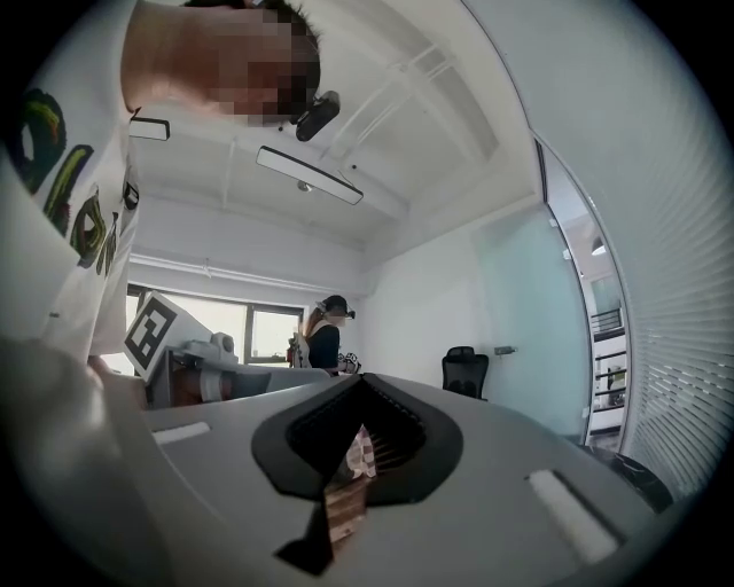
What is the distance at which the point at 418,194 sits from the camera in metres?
2.696

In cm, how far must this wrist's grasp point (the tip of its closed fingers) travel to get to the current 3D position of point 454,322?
211.3

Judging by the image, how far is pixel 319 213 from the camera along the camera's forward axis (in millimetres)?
2901

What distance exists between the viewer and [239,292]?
2290 mm

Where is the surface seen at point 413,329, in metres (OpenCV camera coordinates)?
(0.642, 0.557, 2.387)

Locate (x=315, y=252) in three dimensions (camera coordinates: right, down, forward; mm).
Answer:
(-936, -677, 2982)

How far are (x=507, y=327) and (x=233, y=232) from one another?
3.764 meters

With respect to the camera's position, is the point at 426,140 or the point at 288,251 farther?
the point at 288,251

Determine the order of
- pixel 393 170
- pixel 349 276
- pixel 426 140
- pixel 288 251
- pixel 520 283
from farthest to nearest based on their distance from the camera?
pixel 349 276, pixel 288 251, pixel 393 170, pixel 426 140, pixel 520 283

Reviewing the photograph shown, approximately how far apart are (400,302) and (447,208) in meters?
1.589

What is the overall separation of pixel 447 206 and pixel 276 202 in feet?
8.934

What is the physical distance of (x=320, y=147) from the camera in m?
1.824

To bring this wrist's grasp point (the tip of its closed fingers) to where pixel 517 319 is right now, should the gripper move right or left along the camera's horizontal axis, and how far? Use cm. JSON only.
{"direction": "right", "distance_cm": 145.6}

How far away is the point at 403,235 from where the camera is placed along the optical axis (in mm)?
2873

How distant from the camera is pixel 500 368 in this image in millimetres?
1398

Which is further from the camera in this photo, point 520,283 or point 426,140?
point 426,140

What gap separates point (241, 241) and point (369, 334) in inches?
104.18

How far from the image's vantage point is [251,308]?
8.372 feet

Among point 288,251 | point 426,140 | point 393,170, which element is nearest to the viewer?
point 426,140

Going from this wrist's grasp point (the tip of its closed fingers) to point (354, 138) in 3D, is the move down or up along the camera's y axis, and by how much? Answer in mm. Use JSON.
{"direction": "up", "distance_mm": 1946}

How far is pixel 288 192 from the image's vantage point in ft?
7.812

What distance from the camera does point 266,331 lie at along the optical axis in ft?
8.611

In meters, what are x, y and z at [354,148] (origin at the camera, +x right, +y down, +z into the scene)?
(-0.150, -1.596, 1.618)

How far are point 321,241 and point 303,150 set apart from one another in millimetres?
1602

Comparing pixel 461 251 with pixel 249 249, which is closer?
pixel 461 251

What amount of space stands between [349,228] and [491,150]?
9.069 ft

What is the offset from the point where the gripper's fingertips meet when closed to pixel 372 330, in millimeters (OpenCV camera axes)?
(76, 673, 2962)
